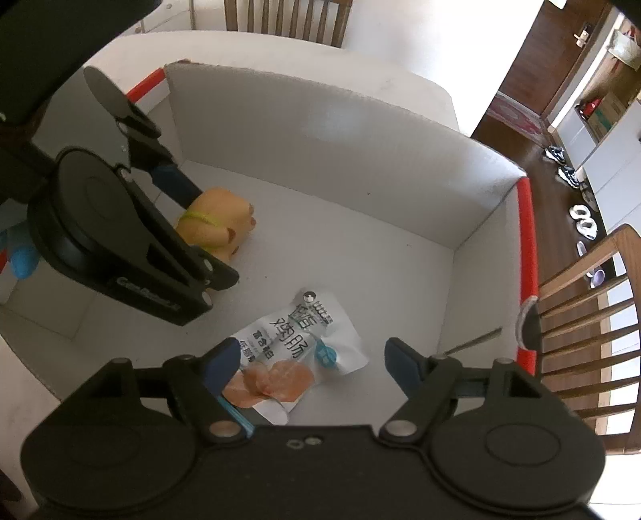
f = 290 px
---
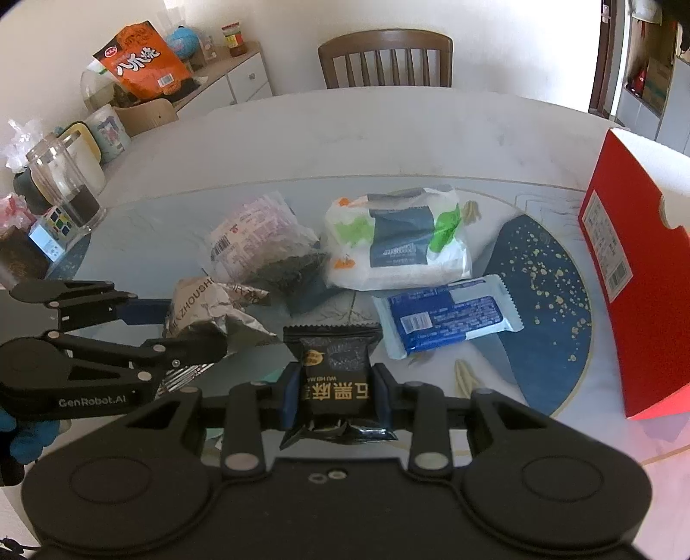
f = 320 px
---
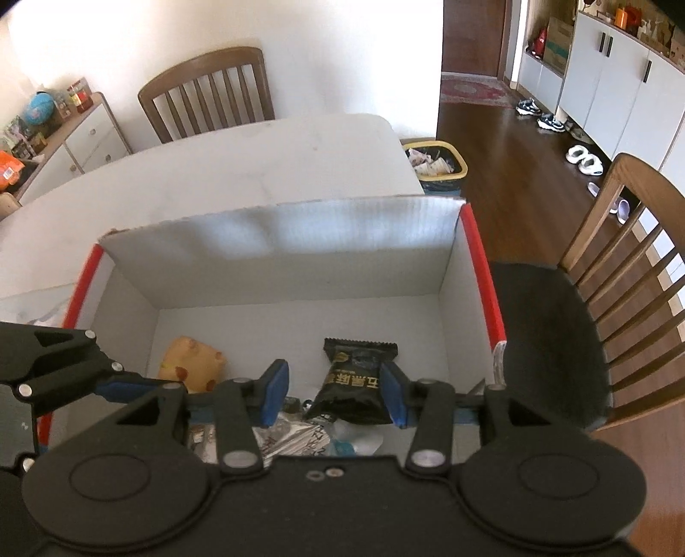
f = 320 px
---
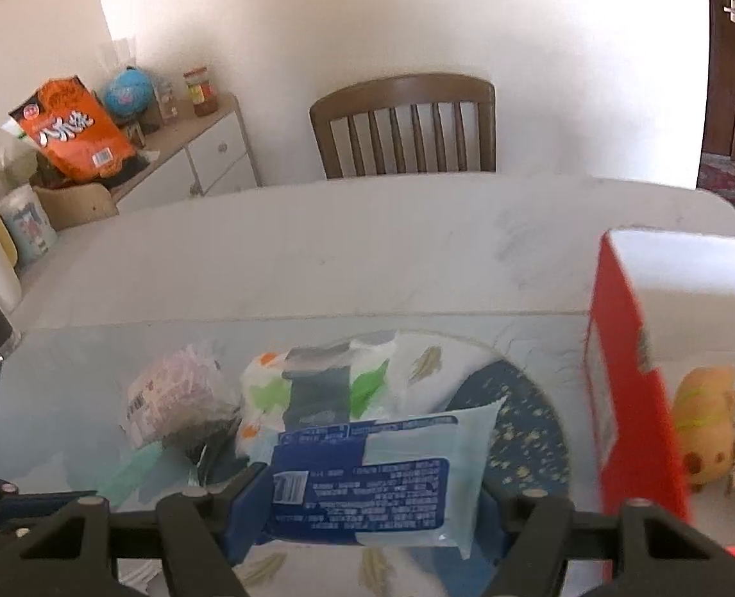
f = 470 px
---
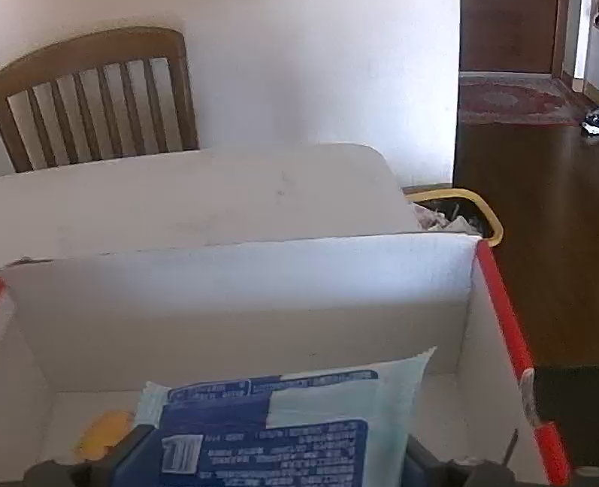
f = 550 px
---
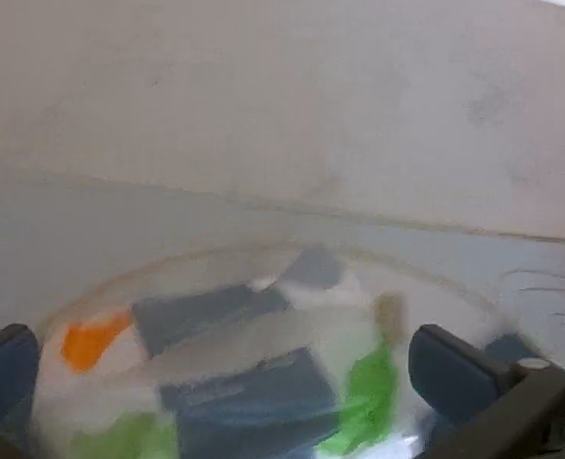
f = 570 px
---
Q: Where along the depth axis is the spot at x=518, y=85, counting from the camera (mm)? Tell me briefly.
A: That's 354 millimetres.
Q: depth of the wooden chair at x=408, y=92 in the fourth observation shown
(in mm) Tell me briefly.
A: About 1093 millimetres from the camera.
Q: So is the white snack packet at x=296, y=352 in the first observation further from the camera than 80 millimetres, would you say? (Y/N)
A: Y
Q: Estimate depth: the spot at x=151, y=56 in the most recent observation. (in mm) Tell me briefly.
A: The camera is 334 millimetres from the spot at x=151, y=56 in the most recent observation.
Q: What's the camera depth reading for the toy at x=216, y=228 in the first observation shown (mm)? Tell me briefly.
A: Its depth is about 175 millimetres.
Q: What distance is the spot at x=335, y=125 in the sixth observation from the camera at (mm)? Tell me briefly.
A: About 303 millimetres.
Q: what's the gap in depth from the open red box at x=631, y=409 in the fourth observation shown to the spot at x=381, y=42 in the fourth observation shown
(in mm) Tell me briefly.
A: 888 millimetres more distance.
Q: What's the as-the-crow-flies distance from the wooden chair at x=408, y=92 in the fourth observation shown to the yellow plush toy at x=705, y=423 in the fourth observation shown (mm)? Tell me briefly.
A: The distance is about 1050 millimetres.
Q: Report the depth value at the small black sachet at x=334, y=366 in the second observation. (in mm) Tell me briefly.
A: It's 140 millimetres away.
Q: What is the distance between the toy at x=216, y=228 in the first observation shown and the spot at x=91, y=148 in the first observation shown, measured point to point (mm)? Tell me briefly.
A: Around 96 millimetres.
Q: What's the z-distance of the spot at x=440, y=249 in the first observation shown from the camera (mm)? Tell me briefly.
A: Roughly 246 millimetres from the viewpoint.
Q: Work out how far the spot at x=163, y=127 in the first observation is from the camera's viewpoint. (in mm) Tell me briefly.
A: Approximately 202 millimetres.
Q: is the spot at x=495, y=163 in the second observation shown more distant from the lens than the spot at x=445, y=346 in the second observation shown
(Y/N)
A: Y
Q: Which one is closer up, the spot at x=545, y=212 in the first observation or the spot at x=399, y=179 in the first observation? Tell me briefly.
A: The spot at x=399, y=179 in the first observation, by the look of it.
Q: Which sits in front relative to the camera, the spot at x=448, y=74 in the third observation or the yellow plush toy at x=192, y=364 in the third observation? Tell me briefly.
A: The yellow plush toy at x=192, y=364 in the third observation sits closer.
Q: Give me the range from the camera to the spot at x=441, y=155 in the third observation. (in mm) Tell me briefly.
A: 1130 millimetres.
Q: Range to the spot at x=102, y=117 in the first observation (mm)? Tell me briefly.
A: The spot at x=102, y=117 in the first observation sits about 101 millimetres away.
